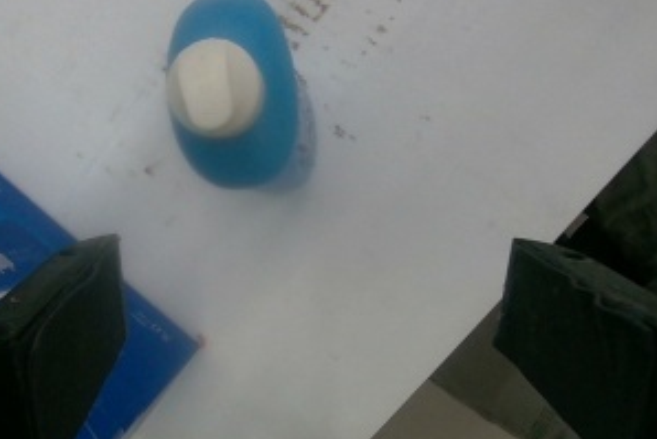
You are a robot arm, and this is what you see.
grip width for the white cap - 3.2 cm
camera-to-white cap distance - 15.3 cm
